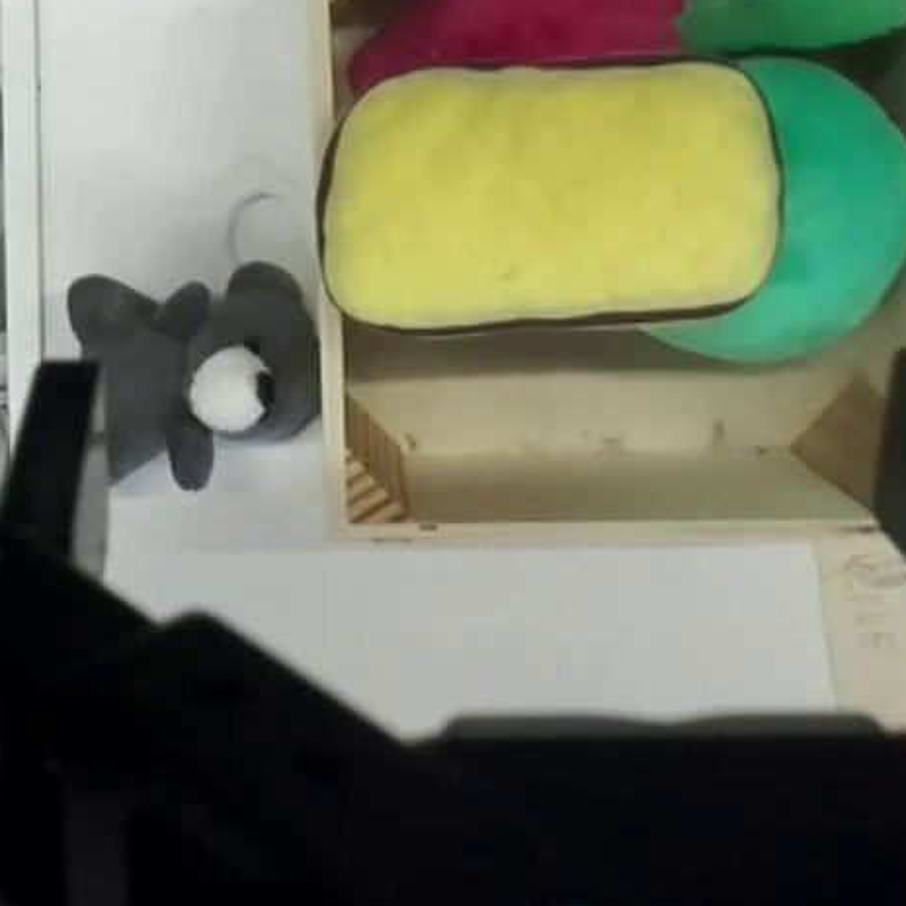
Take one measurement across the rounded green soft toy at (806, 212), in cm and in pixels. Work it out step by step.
Physical size ≈ 5.9 cm
Edge pixels: (753, 362), (853, 85)
Size in the image = √((853 − 753)² + (362 − 85)²) = 294 px
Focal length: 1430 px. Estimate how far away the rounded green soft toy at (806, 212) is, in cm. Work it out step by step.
Distance = focal length × physical size ÷ size in the image = 1430 × 5.9 ÷ 294 = 28.7 cm
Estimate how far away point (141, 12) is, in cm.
35.2
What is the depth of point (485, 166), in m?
0.251
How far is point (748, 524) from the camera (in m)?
0.292
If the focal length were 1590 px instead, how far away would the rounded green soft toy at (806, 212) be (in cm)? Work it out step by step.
Distance = focal length × physical size ÷ size in the image = 1590 × 5.9 ÷ 294 = 31.9 cm
